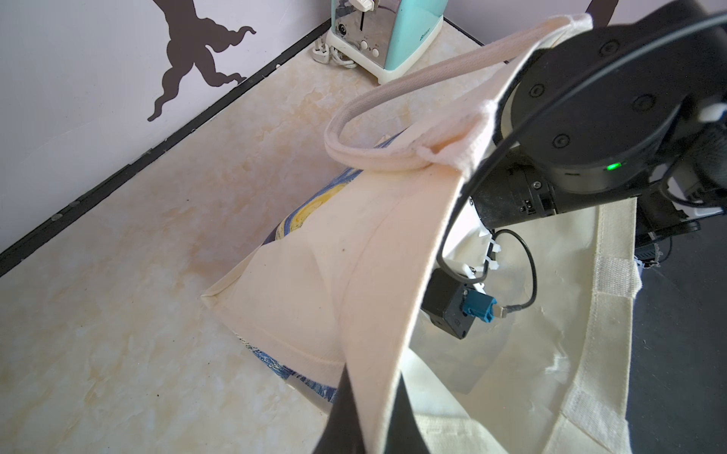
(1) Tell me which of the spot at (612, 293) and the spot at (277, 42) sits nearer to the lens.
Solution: the spot at (612, 293)
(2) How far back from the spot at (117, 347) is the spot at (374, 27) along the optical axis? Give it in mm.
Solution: 149mm
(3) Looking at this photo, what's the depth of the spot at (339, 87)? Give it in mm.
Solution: 542mm
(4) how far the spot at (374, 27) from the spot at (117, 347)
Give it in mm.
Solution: 631mm
